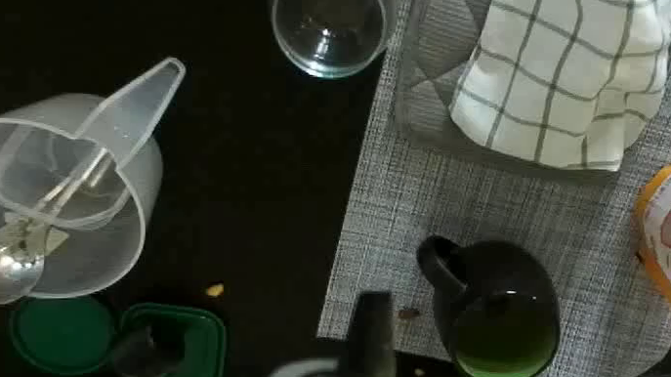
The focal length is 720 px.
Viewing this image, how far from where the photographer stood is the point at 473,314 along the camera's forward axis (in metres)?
0.537

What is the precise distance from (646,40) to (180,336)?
0.454 meters

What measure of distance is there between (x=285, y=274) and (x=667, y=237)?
0.329 m

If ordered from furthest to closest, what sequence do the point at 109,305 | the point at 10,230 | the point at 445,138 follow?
the point at 109,305
the point at 445,138
the point at 10,230

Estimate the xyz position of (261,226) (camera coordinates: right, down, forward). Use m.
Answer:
(-0.061, 0.033, 0.628)

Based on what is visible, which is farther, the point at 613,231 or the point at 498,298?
the point at 613,231

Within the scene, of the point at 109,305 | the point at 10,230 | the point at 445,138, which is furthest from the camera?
the point at 109,305

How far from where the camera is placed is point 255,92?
0.585 metres

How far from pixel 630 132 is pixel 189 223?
0.368 m

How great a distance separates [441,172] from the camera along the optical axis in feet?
1.977

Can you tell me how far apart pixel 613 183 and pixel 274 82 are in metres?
0.298

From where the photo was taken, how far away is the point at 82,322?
66.7 cm

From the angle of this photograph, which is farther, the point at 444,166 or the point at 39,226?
the point at 444,166

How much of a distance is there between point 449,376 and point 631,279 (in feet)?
0.648

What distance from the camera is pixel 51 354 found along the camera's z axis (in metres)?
0.681

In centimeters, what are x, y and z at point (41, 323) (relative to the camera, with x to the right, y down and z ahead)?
(-25.3, 12.0, 66.9)

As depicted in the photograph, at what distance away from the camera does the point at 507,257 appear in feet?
1.865

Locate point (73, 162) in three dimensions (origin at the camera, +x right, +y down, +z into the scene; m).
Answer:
(-0.186, -0.017, 0.560)

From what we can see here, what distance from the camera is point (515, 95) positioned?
52.9 cm

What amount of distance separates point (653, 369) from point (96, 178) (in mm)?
531

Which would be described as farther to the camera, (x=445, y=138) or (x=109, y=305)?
(x=109, y=305)

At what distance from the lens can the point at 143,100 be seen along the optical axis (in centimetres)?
50.9

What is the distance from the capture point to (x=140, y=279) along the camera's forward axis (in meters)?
0.652
